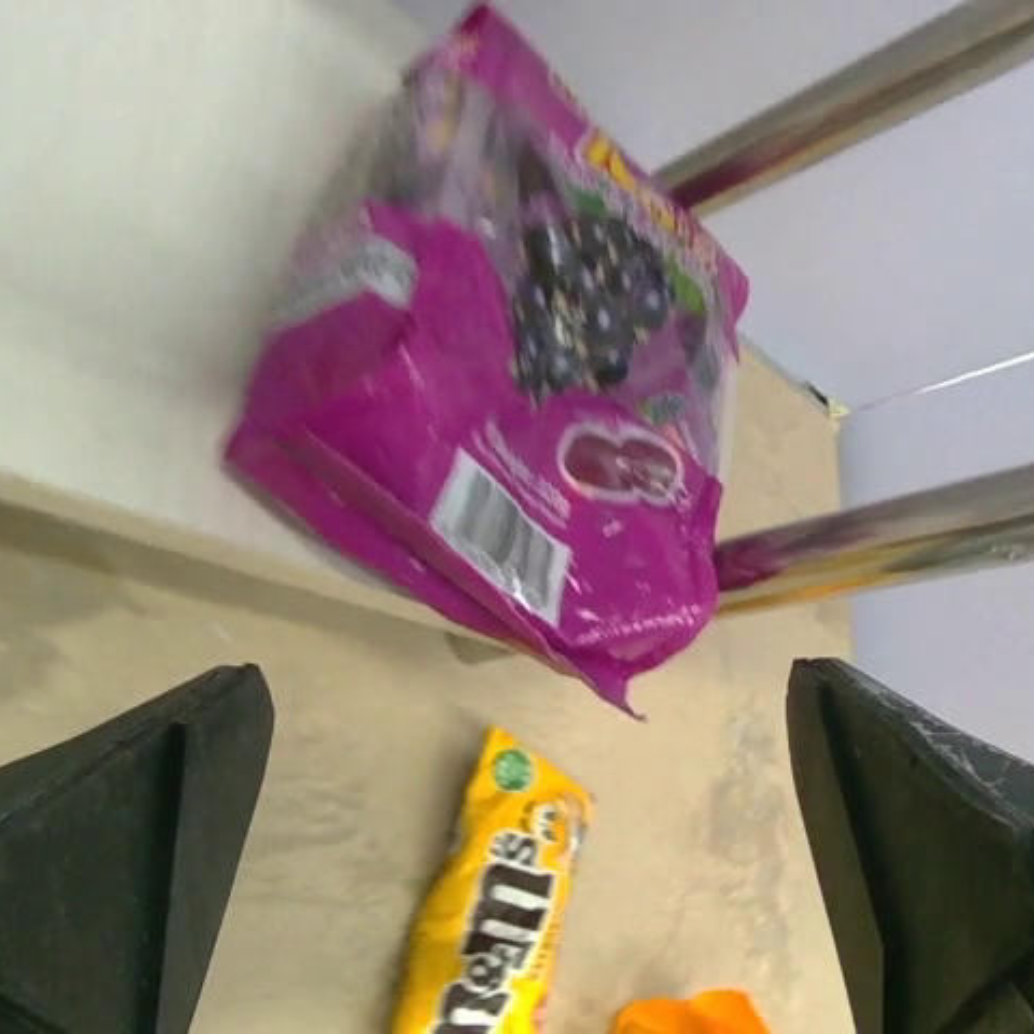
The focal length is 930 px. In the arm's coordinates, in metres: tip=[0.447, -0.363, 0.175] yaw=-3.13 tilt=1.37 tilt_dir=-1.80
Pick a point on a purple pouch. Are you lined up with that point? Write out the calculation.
Purple pouch: pixel (479, 425)
Where the gripper would land, going straight down: (93, 781)
Gap right in the picture ≈ 0.027 m
Gap up in the picture ≈ 0.077 m
Picture right, in the arm's axes = (cos(yaw), sin(yaw)) = (cos(-3.13), sin(-3.13)) = (-1.000, -0.012)
Picture up, in the arm's axes = (-sin(yaw), cos(yaw)) = (0.012, -1.000)
Move = gap right × picture right + gap up × picture up = 0.027 × (-1.000, -0.012) + 0.077 × (0.012, -1.000) = (-0.026, -0.077) m
Goal = tip + move = (0.447, -0.363) + (-0.026, -0.077) = (0.421, -0.440) m
Length of the move = √((-0.026)² + (-0.077)²) = 0.081 m
Lined up (within 0.02 m)? 0.081 ≥ 0.02, so no
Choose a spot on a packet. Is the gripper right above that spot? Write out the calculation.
Packet: pixel (485, 931)
Where the gripper would land, going straight down: (93, 781)
Gap right in the picture ≈ 0.127 m
Gap up in the picture ≈ -0.034 m
Picture right, in the arm's axes = (cos(yaw), sin(yaw)) = (cos(-3.13), sin(-3.13)) = (-1.000, -0.012)
Picture up, in the arm's axes = (-sin(yaw), cos(yaw)) = (0.012, -1.000)
Move = gap right × picture right + gap up × picture up = 0.127 × (-1.000, -0.012) + (-0.034) × (0.012, -1.000) = (-0.127, 0.032) m
Goal = tip + move = (0.447, -0.363) + (-0.127, 0.032) = (0.320, -0.331) m
Length of the move = √((-0.127)² + 0.032²) = 0.131 m
Lined up (within 0.02 m)? 0.131 ≥ 0.02, so no
